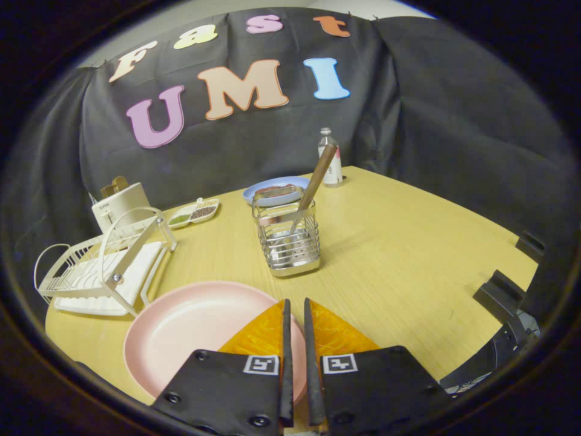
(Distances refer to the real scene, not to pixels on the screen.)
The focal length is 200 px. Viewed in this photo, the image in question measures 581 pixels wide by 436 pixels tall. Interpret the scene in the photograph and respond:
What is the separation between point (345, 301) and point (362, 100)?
3.038 feet

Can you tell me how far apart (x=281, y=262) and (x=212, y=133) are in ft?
2.500

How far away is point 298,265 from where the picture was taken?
0.250 m

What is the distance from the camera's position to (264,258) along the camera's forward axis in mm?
302

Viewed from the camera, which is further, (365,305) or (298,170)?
(298,170)

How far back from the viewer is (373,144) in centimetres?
81.7

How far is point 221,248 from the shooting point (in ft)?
1.143

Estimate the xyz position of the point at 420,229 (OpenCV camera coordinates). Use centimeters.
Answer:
(23.3, 2.2, 30.2)

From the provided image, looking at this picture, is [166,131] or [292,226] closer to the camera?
[292,226]

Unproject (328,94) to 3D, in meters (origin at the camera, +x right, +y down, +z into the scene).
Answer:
(0.160, -0.635, 0.710)

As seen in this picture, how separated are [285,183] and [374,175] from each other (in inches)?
12.89

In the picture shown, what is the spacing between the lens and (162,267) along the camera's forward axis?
1.027 feet

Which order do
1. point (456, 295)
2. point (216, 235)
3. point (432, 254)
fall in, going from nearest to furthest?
point (456, 295) → point (432, 254) → point (216, 235)

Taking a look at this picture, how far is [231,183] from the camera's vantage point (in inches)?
33.59

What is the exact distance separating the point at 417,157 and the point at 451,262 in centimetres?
84.9

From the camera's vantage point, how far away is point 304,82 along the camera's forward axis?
0.686 meters

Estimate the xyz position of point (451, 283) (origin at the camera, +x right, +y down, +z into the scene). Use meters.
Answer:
(0.206, 0.094, 0.177)

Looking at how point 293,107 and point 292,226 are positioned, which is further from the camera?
point 293,107

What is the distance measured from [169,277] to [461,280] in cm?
45.0

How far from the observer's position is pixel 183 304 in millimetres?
214

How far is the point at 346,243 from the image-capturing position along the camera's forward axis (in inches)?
11.87

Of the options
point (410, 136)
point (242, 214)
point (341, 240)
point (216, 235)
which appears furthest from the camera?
point (410, 136)

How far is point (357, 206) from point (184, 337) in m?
0.430
